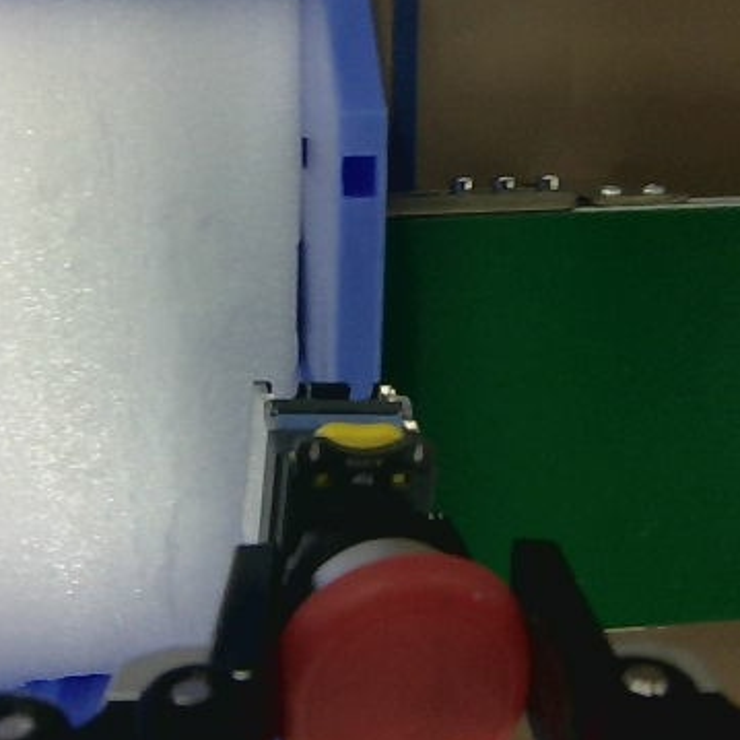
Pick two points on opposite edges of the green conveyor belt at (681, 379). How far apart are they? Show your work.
True size ~ 14.5 cm
Edges: (676, 210), (689, 620)
Size in pixels = sqrt((689 - 676)**2 + (620 - 210)**2) = 410 px
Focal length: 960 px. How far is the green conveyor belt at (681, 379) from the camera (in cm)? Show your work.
Depth = focal length * true size / size in pixels = 960 * 14.5 / 410 = 34.0 cm
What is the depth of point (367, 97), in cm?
23.4
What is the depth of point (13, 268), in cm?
33.6
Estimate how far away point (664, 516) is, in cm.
32.9
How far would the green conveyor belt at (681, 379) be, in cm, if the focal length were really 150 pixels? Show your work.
Depth = focal length * true size / size in pixels = 150 * 14.5 / 410 = 5.3 cm
